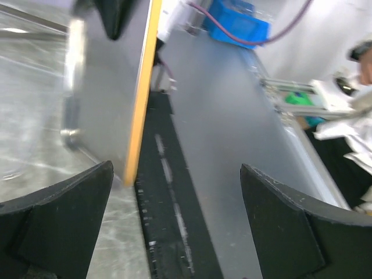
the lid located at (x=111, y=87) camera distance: 0.221 metres
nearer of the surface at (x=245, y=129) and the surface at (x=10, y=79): the surface at (x=10, y=79)
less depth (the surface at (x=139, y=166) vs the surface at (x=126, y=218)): the surface at (x=126, y=218)
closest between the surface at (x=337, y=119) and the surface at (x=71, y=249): the surface at (x=71, y=249)
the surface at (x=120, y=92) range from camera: 0.208 metres
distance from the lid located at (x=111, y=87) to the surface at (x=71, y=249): 0.160 metres
